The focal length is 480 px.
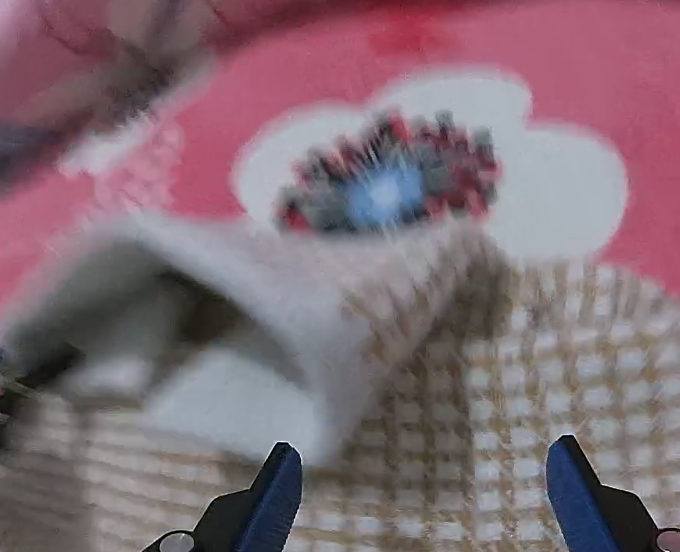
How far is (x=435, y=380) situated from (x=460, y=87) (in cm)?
21.3

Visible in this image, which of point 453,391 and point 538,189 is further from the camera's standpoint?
point 538,189

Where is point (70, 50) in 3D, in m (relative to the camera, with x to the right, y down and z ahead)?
(-0.333, -0.276, 0.473)

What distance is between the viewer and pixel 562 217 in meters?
0.215

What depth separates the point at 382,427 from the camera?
164mm

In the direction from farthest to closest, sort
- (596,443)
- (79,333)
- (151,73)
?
(151,73)
(79,333)
(596,443)

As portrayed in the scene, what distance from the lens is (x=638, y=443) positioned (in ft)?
0.407

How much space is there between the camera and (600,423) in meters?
0.132

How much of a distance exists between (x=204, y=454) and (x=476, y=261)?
0.443 feet

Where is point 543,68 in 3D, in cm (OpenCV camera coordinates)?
(12.7, -14.2, 28.0)

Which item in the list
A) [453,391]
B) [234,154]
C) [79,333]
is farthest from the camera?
[234,154]

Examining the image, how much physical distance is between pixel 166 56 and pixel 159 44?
27 mm

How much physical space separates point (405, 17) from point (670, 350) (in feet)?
1.166

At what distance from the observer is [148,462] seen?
195 mm

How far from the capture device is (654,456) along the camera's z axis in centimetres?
12.0

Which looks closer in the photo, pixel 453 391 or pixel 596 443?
pixel 596 443

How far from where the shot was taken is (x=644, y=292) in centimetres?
14.9

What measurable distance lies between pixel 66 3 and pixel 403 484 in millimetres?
561

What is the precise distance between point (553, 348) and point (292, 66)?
34.3 centimetres

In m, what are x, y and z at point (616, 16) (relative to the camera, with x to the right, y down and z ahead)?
(0.198, -0.208, 0.288)

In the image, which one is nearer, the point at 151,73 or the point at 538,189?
the point at 538,189

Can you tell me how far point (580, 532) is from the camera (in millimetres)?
75

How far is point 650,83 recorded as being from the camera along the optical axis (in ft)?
0.784
